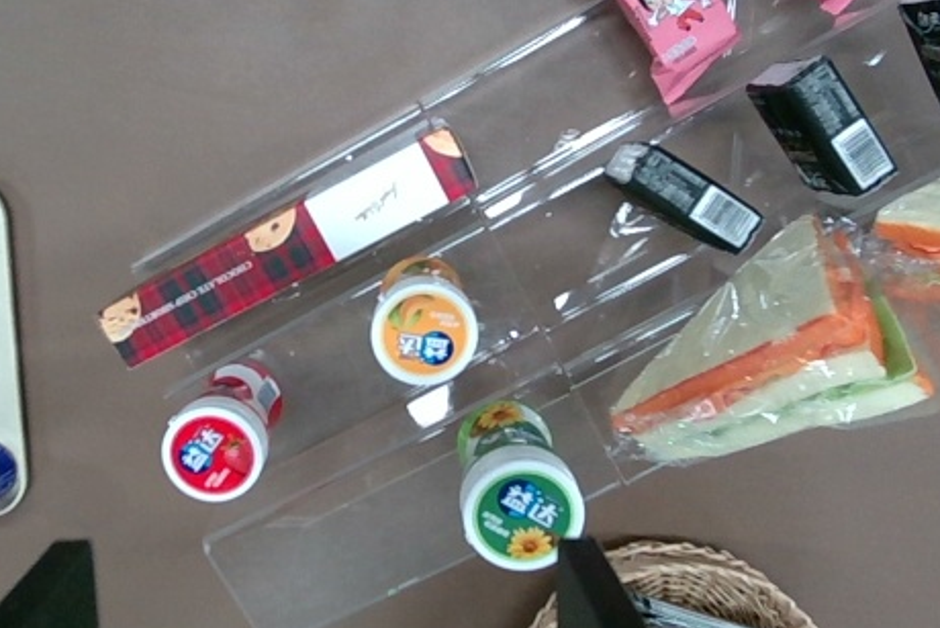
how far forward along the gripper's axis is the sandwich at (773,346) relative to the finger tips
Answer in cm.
Around 18.6 cm
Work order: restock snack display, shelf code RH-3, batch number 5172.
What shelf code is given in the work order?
RH-3
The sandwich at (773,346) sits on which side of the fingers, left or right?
Right
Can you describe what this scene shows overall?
Several snack items sit on and around clear plastic trays on a brown surface, including three white-lidded containers, a long red plaid cookie box, dark boxes with barcodes, a pink packet and wrapped sandwiches. Part of a wicker basket shows at the bottom, and dark gripper fingers poke in from the lower edge.
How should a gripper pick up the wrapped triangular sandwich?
Gently, without squeezing it
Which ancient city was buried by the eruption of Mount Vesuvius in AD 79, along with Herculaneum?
Pompeii
